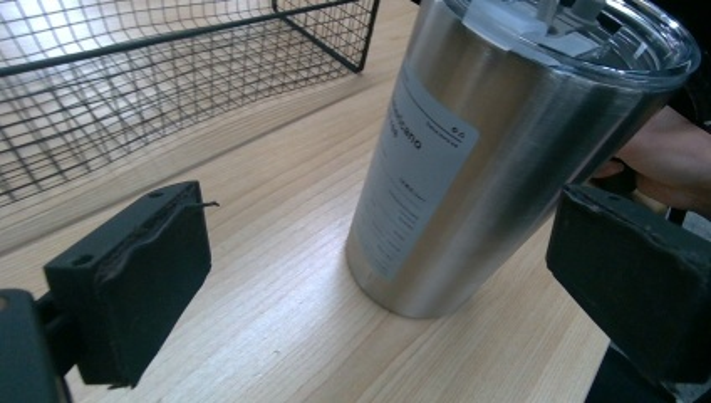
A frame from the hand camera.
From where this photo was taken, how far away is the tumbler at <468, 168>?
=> The tumbler at <468, 168> has a depth from the camera of 126 mm.
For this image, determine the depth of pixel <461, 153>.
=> Relative to the camera, pixel <461, 153> sits at a depth of 123 mm.
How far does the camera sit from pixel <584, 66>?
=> The range from the camera to pixel <584, 66> is 95 mm.
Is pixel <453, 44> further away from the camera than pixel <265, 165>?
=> no
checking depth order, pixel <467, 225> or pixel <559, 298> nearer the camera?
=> Depth-wise, of pixel <467, 225> and pixel <559, 298>, the nearer is pixel <467, 225>.
